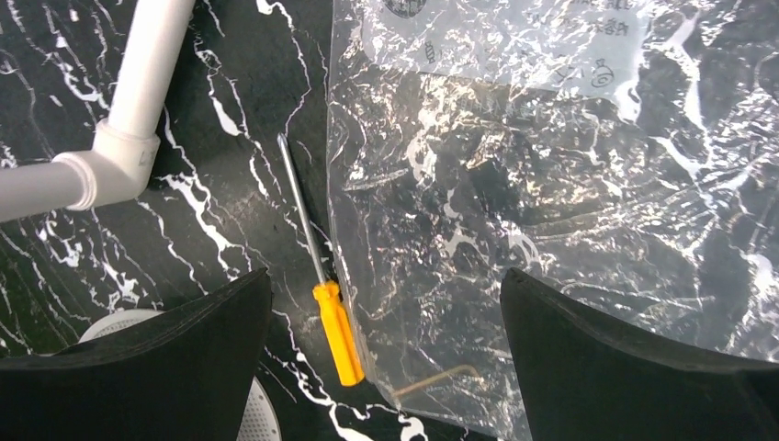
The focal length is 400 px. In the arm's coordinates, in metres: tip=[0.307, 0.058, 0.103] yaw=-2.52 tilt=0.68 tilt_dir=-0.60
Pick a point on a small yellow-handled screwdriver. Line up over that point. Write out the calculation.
Small yellow-handled screwdriver: pixel (325, 289)
Where the gripper would land: (416, 218)
Offset right in the image ≈ -0.054 m
Offset up in the image ≈ -0.044 m
Image right, in the arm's axes = (cos(yaw), sin(yaw)) = (cos(-2.52), sin(-2.52)) = (-0.813, -0.582)
Image up, in the arm's axes = (-sin(yaw), cos(yaw)) = (0.582, -0.813)
Move = offset right × image right + offset up × image up = -0.054 × (-0.813, -0.582) + (-0.044) × (0.582, -0.813) = (0.018, 0.067) m
New position = tip + move = (0.307, 0.058) + (0.018, 0.067) = (0.325, 0.125) m
Distance to move = √(0.018² + 0.067²) = 0.069 m
Lined up already (within 0.02 m)? 0.069 ≥ 0.02, so no
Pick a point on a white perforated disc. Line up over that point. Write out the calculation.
White perforated disc: pixel (258, 423)
Where the gripper would land: (416, 218)
Offset right in the image ≈ -0.120 m
Offset up in the image ≈ -0.164 m
Image right, in the arm's axes = (cos(yaw), sin(yaw)) = (cos(-2.52), sin(-2.52)) = (-0.813, -0.582)
Image up, in the arm's axes = (-sin(yaw), cos(yaw)) = (0.582, -0.813)
Move = offset right × image right + offset up × image up = -0.120 × (-0.813, -0.582) + (-0.164) × (0.582, -0.813) = (0.002, 0.203) m
New position = tip + move = (0.307, 0.058) + (0.002, 0.203) = (0.309, 0.261) m
Distance to move = √(0.002² + 0.203²) = 0.203 m
Lined up already (within 0.02 m)? 0.203 ≥ 0.02, so no
